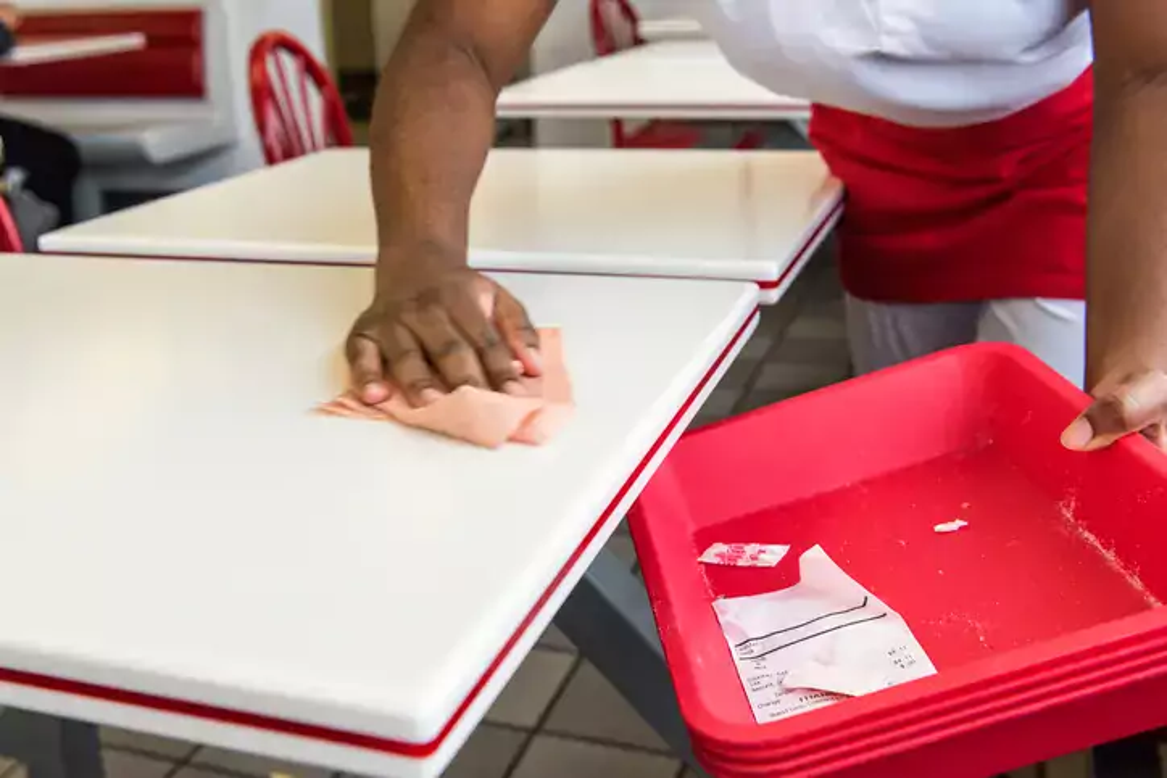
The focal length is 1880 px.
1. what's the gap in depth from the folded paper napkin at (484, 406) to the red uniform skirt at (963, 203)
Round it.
2 ft
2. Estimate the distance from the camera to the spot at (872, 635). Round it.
5 ft
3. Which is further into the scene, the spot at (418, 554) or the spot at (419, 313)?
the spot at (419, 313)
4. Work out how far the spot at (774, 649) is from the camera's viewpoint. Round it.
5 ft
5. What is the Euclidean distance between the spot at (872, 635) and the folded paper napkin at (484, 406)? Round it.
1 ft
